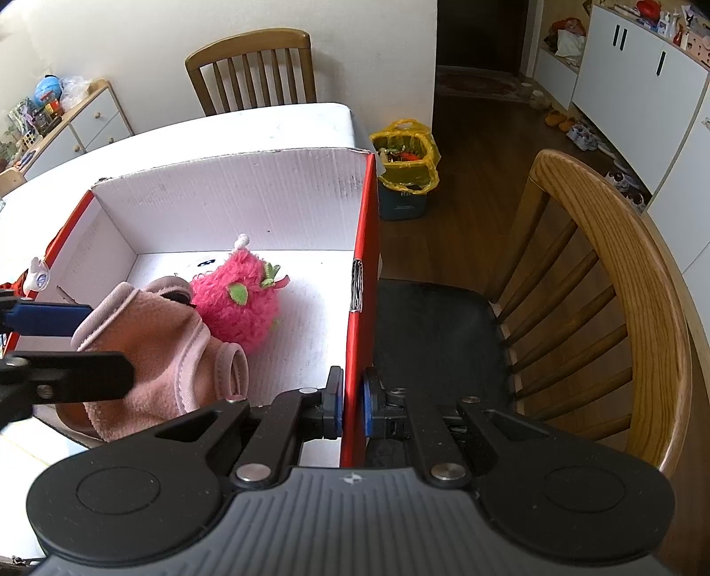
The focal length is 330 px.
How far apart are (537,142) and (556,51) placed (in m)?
1.028

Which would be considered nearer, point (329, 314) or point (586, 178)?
point (329, 314)

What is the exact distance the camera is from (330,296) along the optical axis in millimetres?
272

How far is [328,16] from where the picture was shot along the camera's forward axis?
32.14 inches

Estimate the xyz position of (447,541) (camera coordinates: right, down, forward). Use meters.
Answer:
(0.014, 0.037, 0.039)

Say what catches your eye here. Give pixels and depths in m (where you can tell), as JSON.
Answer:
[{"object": "wooden chair", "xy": [621, 288], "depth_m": 0.286}, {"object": "yellow bag", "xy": [406, 155]}, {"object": "box", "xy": [366, 275], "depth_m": 0.160}]

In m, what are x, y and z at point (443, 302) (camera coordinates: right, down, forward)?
(0.177, 0.013, 0.643)

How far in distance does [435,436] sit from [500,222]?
1.363m

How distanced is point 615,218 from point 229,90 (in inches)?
48.31

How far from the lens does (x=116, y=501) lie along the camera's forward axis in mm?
39

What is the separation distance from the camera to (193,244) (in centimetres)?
30.4

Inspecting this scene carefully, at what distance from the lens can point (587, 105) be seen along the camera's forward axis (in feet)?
4.815

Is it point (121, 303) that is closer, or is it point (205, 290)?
point (121, 303)

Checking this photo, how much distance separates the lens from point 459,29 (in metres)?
1.861

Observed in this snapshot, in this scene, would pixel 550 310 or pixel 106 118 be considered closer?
pixel 550 310

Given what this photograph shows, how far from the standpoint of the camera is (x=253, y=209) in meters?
0.261

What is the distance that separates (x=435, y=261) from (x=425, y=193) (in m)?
0.244

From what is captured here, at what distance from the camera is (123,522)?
0.116 feet
